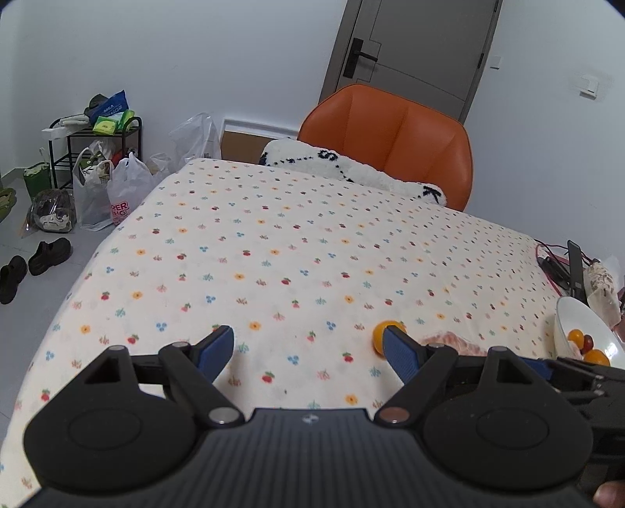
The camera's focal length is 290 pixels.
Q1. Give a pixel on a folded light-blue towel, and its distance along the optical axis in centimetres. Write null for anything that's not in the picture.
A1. null

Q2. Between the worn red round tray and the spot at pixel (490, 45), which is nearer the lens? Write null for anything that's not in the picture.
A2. null

Q3. Is a white fluffy cushion visible?
A3. yep

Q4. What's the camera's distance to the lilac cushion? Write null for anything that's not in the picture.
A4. null

Q5. Does the spot at pixel (239, 456) or the spot at pixel (155, 94) sit farther from the camera?
A5. the spot at pixel (155, 94)

